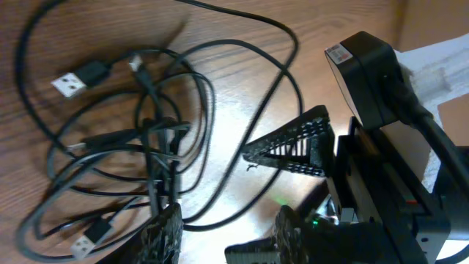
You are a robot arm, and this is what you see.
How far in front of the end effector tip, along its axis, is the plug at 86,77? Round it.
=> 0.07 m
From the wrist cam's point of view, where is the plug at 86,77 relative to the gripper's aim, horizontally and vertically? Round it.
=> 0.09 m to the left, 0.04 m up
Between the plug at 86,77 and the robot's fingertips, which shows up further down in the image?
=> the robot's fingertips
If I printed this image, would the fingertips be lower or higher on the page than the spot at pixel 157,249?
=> higher
